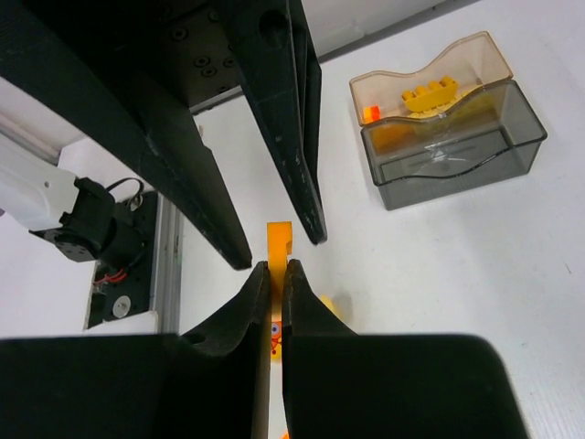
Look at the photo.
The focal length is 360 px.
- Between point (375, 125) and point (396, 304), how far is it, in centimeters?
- About 19.4 centimeters
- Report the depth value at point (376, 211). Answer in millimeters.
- About 423 millimeters
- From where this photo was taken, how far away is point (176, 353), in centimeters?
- About 3.4 centimeters
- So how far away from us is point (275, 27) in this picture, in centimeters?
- About 9.9 centimeters
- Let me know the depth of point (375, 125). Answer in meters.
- About 0.401 meters
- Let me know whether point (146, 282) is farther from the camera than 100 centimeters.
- Nope
